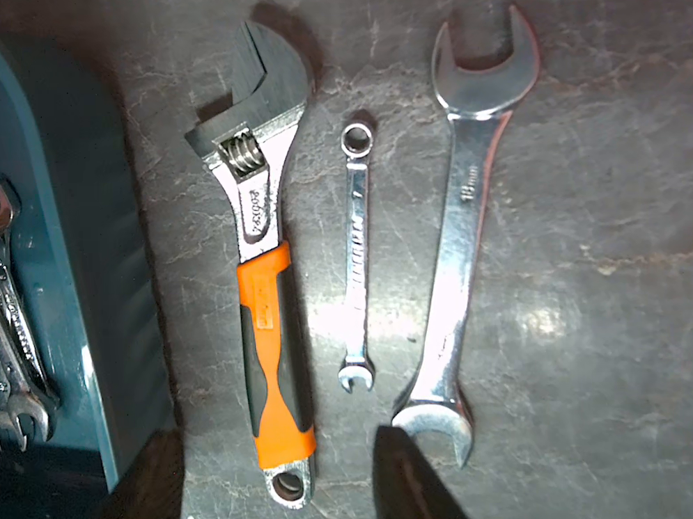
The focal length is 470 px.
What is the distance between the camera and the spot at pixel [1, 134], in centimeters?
20.1 centimeters
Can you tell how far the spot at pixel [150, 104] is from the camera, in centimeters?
19.0 centimeters
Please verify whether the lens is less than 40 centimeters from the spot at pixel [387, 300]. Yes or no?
yes
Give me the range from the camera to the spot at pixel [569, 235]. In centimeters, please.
18.7 centimeters
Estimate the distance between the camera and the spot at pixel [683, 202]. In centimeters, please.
17.9 centimeters
